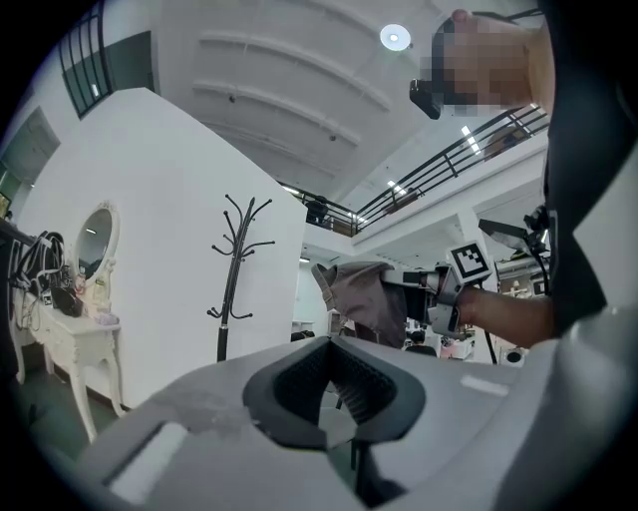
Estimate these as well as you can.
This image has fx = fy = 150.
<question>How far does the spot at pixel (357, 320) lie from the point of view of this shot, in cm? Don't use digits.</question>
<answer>Twenty-five centimetres</answer>
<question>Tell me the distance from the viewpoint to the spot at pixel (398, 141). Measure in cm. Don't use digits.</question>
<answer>Three hundred four centimetres</answer>
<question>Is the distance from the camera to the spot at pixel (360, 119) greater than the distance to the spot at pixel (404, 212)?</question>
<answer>Yep</answer>
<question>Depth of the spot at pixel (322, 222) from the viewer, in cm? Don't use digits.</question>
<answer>Three hundred fifty-six centimetres</answer>
